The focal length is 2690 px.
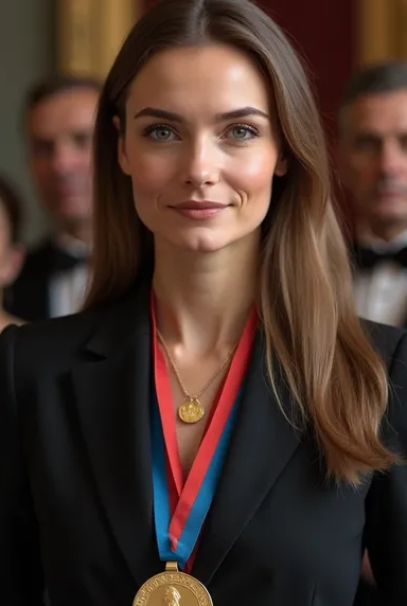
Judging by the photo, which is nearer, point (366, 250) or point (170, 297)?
point (170, 297)

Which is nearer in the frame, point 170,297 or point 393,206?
point 170,297

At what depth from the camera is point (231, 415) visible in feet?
12.6

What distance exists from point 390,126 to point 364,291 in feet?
1.48

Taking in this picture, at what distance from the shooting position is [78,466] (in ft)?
12.5

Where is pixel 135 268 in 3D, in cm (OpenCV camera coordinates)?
(-11, -5, 422)

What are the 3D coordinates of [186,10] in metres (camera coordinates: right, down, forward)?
(-0.03, -0.42, 3.86)

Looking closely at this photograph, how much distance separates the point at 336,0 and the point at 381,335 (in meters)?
6.80

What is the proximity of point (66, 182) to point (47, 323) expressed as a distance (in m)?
3.72

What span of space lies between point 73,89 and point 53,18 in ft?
8.29

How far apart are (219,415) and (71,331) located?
388mm

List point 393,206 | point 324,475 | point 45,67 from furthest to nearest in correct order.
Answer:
point 45,67 → point 393,206 → point 324,475

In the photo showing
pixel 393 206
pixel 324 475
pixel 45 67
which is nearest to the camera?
pixel 324 475

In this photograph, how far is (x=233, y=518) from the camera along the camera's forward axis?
361 centimetres

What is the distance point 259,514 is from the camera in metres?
3.65

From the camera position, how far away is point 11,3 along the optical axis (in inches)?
413

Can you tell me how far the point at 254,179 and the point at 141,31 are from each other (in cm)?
31

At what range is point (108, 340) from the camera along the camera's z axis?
159 inches

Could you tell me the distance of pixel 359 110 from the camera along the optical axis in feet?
24.1

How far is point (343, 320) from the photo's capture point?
3.99 meters

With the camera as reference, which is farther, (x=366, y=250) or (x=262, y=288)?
(x=366, y=250)

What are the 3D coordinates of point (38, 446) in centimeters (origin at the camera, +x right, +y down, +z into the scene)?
(-24, 20, 384)

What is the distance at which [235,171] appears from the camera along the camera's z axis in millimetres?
3747
